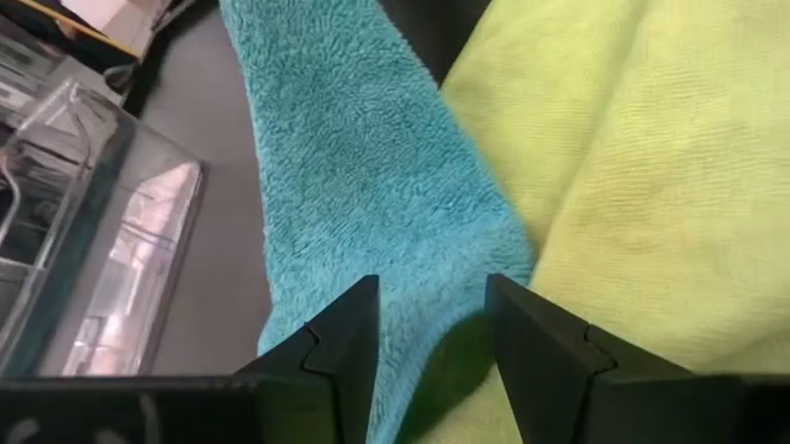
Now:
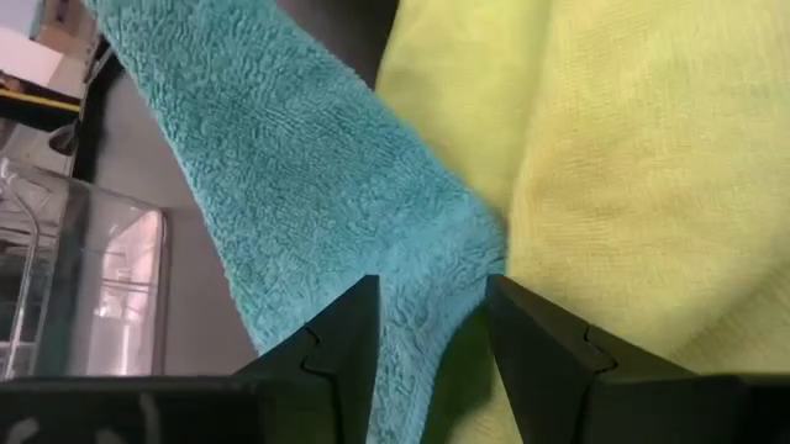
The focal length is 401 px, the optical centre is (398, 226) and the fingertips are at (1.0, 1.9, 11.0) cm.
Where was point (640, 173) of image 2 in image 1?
[677, 218]
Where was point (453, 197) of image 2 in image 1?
[491, 210]
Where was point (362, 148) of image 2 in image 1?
[418, 144]
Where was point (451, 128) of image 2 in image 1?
[505, 145]
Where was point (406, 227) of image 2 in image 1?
[439, 226]
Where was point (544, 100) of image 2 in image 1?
[600, 140]
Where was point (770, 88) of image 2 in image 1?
out of view
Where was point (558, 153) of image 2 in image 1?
[602, 190]
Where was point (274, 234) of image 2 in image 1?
[316, 203]
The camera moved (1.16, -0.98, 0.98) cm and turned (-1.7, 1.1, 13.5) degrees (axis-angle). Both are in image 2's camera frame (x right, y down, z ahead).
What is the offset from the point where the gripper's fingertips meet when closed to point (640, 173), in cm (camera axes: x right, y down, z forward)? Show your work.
Same point in image 1: (677, 218)
Lens distortion: small
Corrected for the turn = (677, 218) rotated by (1.7, -1.1, -13.5) degrees = (656, 143)
Disparity in y = 143 - 173 = -30 px
Pixels from centre = 143 - 226 = -83 px
Depth = (focal length * move down - pixels from centre * move ahead) / disparity = (401 * (-0.98) - (-83) * 0.98) / (-30) = (-392.98 - (-81.34)) / (-30) = -311.64 / (-30) = 10.4 cm
Right of the camera = (x - centre x) * depth / focal length = (640 - 398) * 10.4 / 401 = 6.3 cm
Down from the camera = (y - centre y) * depth / focal length = (173 - 226) * 10.4 / 401 = -1.4 cm
From the fingertips = (right, down, depth) - fingertips = (6.3, -1.4, 10.4) - (1.0, 1.9, 11.0) = (5.3, -3.3, -0.6) cm
If I closed now, would that point be between the fingertips? no
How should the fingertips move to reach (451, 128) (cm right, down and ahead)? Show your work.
Same point in image 1: (505, 145)
Lens distortion: small
Corrected for the turn = (505, 145) rotated by (1.7, -1.1, -13.5) degrees = (474, 111)
Disparity in x = 474 - 451 = 23 px
Pixels from centre = 474 - 398 = 76 px
Depth = (focal length * move right - pixels from centre * move ahead) / disparity = (401 * 1.16 - 76 * 0.98) / 23 = (465.16 - 74.48) / 23 = 390.68 / 23 = 17.0 cm
Right of the camera = (x - centre x) * depth / focal length = (451 - 398) * 17.0 / 401 = 2.2 cm
Down from the camera = (y - centre y) * depth / focal length = (128 - 226) * 17.0 / 401 = -4.2 cm
From the fingertips = (right, down, depth) - fingertips = (2.2, -4.2, 17.0) - (1.0, 1.9, 11.0) = (1.2, -6.1, 6.0) cm
If I closed now, would that point be between the fingertips? no
